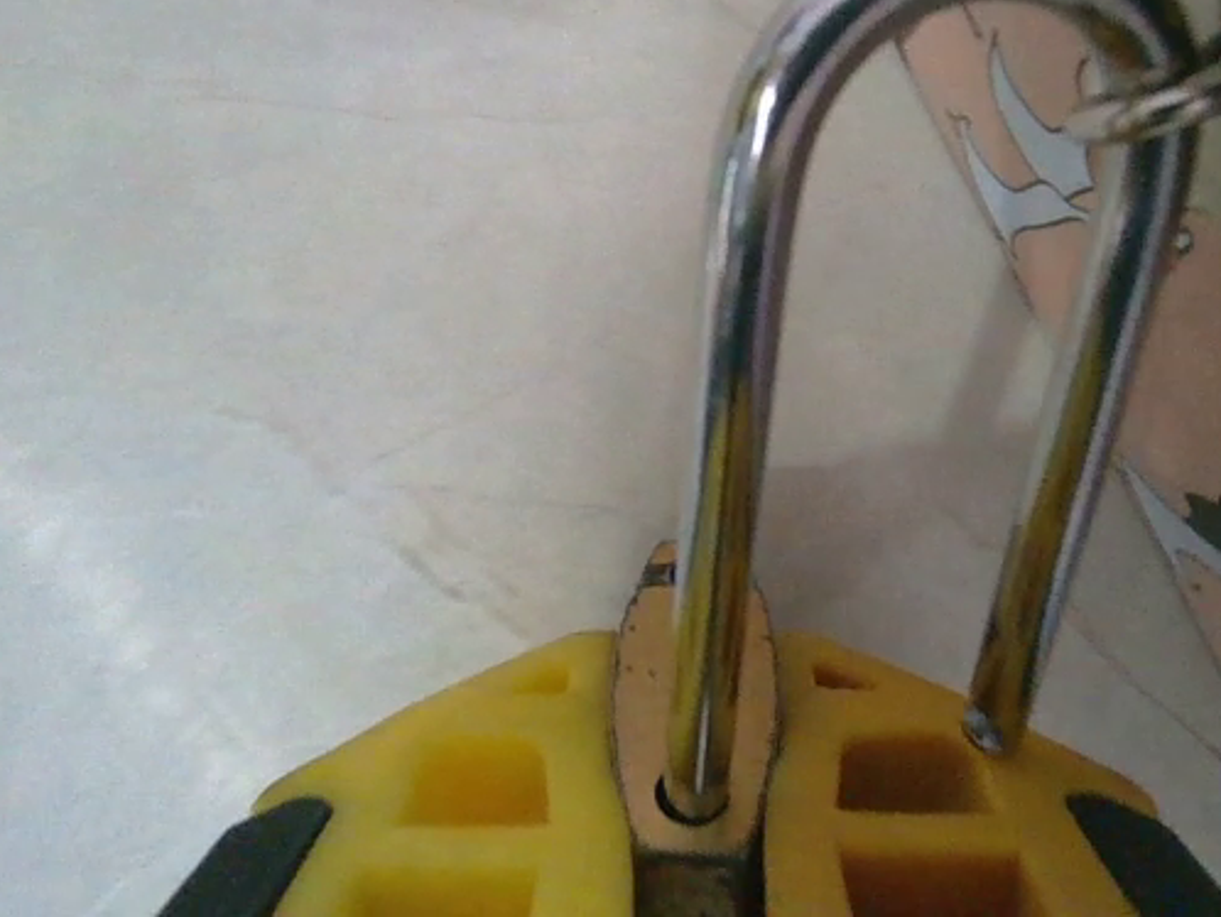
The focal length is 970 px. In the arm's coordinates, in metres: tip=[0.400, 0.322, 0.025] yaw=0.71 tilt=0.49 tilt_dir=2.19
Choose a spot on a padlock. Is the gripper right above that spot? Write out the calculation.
Padlock: pixel (685, 763)
Where the gripper would land: (689, 670)
Gap right in the image ~ -0.002 m
Gap up in the image ~ 0.004 m
Image right, in the arm's axes = (cos(yaw), sin(yaw)) = (cos(0.71), sin(0.71)) = (0.758, 0.652)
Image up, in the arm's axes = (-sin(yaw), cos(yaw)) = (-0.652, 0.758)
Move = gap right * image right + gap up * image up = -0.002 * (0.758, 0.652) + 0.004 * (-0.652, 0.758) = (-0.004, 0.002) m
New position = tip + move = (0.400, 0.322) + (-0.004, 0.002) = (0.396, 0.324) m
Length of the move = sqrt((-0.004)**2 + 0.002**2) = 0.004 m
Lined up (within 0.02 m)? 0.004 < 0.02, so yes
